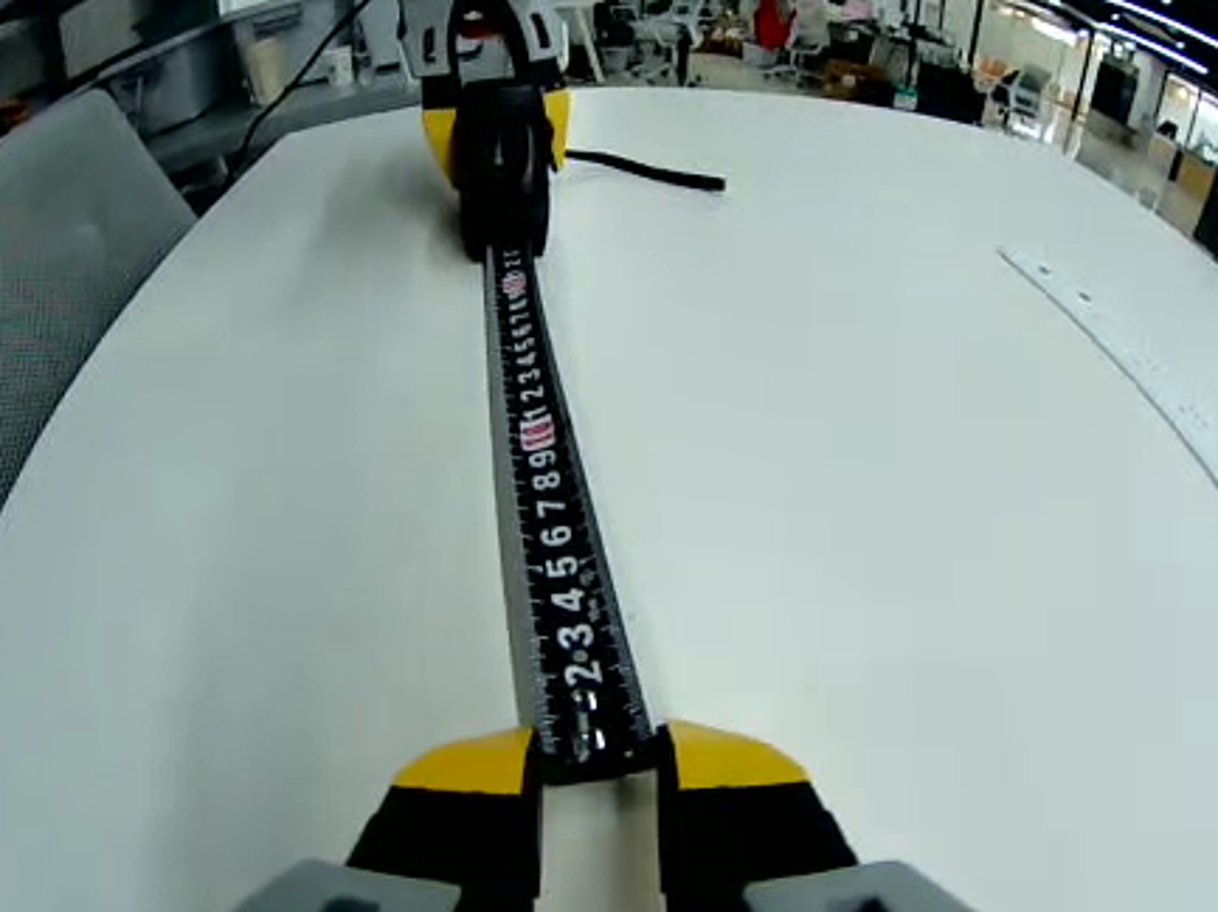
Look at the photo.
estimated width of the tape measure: 1 inch
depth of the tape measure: 5 inches
